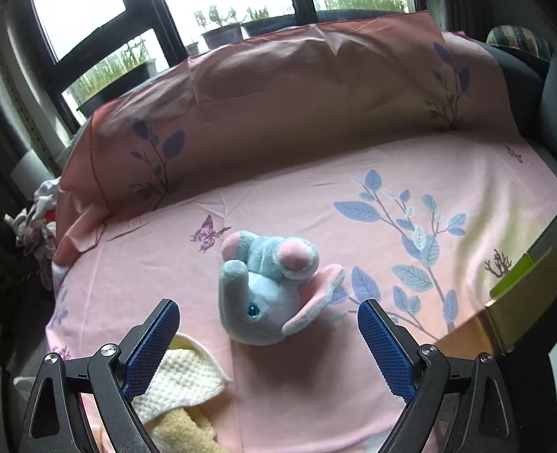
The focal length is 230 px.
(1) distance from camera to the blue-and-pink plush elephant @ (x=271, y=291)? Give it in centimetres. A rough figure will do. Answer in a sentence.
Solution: The blue-and-pink plush elephant @ (x=271, y=291) sits about 17 cm away.
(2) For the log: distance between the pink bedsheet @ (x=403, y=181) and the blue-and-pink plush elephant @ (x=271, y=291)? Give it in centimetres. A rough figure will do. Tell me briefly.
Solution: Estimated: 23 cm.
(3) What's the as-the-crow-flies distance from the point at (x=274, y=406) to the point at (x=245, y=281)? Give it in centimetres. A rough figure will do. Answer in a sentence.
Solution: They're about 11 cm apart.
